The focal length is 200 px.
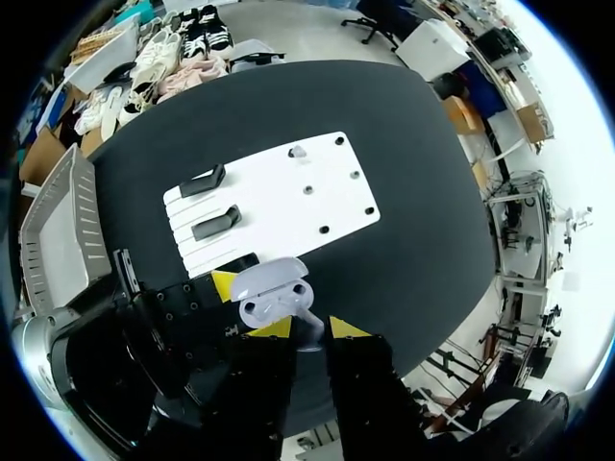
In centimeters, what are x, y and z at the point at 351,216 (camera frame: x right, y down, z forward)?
(5.9, -3.7, 29.9)

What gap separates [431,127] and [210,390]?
0.716 meters

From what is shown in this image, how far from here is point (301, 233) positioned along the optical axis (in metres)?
0.280

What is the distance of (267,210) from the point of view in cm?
26.8

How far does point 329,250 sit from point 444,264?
27.0 cm

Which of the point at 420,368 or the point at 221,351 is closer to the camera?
the point at 221,351

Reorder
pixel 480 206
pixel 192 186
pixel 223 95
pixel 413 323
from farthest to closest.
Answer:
pixel 480 206 > pixel 413 323 > pixel 223 95 > pixel 192 186

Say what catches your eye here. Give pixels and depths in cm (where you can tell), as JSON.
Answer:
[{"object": "open case", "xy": [271, 289], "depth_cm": 11.1}, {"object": "small pale earbud", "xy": [309, 324]}]

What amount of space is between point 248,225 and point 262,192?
49 millimetres

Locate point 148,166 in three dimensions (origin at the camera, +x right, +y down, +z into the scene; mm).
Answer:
(-259, -119, 228)

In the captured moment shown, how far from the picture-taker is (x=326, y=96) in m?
0.301

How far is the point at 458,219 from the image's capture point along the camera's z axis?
0.381 metres

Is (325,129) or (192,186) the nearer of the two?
(192,186)

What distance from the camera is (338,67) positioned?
0.310m

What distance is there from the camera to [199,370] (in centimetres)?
10.5

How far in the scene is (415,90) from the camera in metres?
0.365

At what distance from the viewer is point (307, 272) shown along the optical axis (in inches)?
4.49

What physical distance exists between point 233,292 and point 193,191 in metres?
0.184
